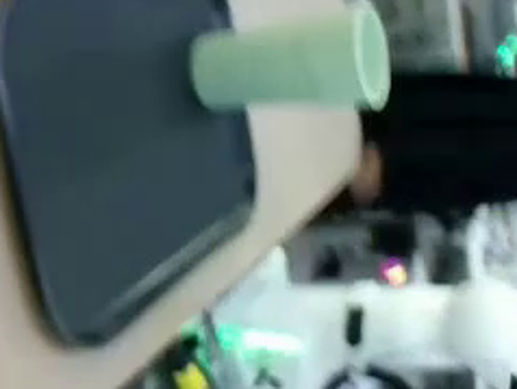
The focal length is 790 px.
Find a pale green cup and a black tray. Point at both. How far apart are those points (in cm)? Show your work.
Pale green cup: pixel (329, 59), depth ≈ 64.0 cm
Black tray: pixel (131, 179), depth ≈ 60.6 cm
Gap in the image plane ≈ 18.3 cm
Depth gap = 64.0 - 60.6 = 3.4 cm
Distance = sqrt(gap in the image plane^2 + depth gap^2) = sqrt(18.3^2 + 3.4^2) = 18.6 cm
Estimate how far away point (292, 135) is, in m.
0.91
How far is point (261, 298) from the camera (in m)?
1.07
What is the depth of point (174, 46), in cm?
68.3
